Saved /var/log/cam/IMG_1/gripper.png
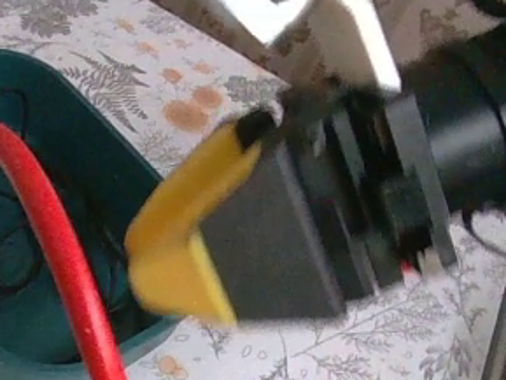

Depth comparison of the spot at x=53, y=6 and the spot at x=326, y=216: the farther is the spot at x=53, y=6.
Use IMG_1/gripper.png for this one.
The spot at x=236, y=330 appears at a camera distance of 461mm.
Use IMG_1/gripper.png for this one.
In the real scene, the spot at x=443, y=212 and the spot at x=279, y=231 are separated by 48mm, point to point.
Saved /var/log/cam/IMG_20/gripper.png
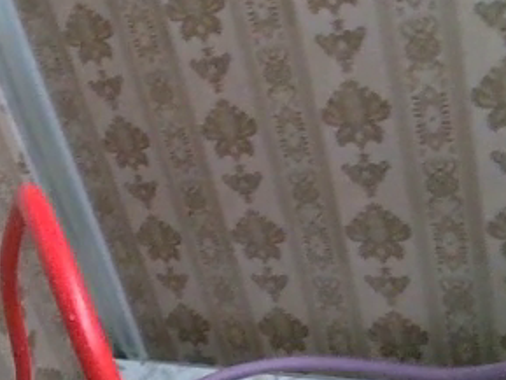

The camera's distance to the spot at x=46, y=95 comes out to 832mm.
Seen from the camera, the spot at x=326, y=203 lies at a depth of 757mm.
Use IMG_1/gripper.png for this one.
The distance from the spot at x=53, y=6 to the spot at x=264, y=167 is 511mm.
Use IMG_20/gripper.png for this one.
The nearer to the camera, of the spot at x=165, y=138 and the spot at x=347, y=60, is the spot at x=347, y=60.
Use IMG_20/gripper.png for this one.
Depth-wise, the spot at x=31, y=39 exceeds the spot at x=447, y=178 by 113mm.
